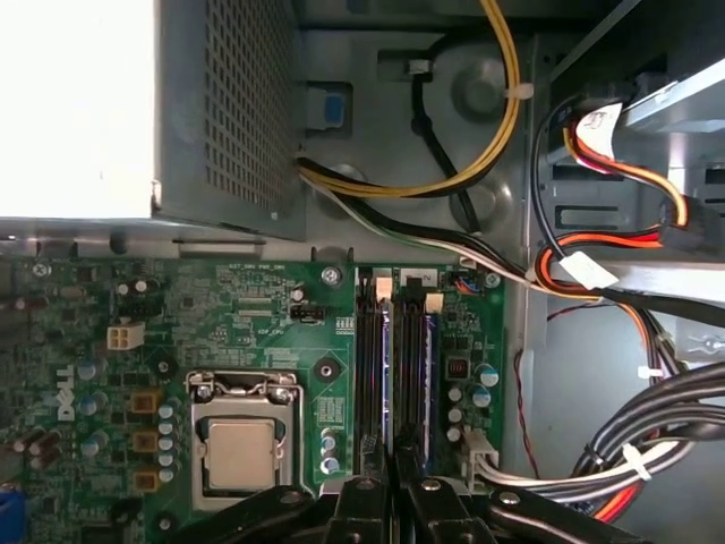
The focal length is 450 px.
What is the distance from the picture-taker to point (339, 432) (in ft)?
0.674

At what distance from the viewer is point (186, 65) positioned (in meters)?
0.069

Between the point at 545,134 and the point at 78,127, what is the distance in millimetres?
188

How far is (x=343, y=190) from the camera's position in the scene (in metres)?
0.182

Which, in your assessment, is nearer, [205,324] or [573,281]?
[573,281]

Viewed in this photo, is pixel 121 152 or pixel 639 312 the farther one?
pixel 639 312

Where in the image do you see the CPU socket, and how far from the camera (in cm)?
[240,448], 20.1 cm

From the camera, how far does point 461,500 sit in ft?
0.330

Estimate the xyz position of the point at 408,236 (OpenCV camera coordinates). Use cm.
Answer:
(2.1, -1.8, 19.9)

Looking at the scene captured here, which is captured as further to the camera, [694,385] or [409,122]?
[409,122]

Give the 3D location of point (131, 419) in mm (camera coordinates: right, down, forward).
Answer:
(-106, 65, 206)

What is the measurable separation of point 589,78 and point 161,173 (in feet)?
0.546

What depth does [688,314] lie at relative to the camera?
139 millimetres

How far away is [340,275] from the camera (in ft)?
0.665

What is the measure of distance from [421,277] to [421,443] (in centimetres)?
7.1

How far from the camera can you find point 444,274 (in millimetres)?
201

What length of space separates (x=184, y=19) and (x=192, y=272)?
0.150 meters

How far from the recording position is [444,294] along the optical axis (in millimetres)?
203
